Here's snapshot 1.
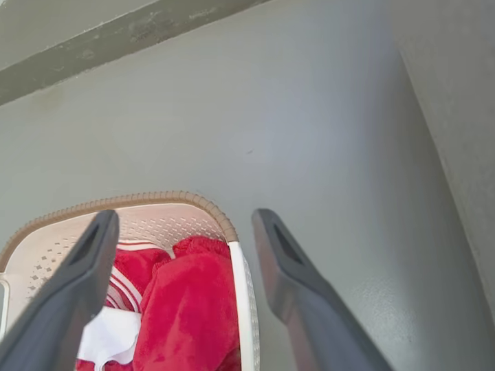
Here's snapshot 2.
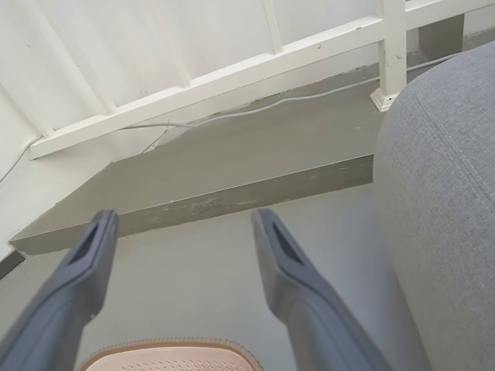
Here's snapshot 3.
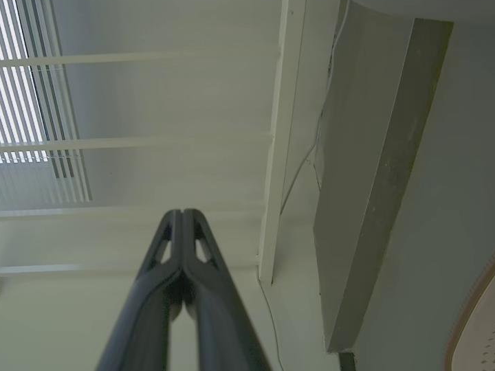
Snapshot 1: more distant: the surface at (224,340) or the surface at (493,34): the surface at (224,340)
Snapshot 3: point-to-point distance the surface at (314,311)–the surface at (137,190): 64.7 centimeters
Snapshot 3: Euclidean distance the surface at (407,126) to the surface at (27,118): 87.6 centimeters
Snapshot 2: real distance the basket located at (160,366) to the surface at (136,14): 79.5 centimeters
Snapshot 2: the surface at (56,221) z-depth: 81.5 centimeters
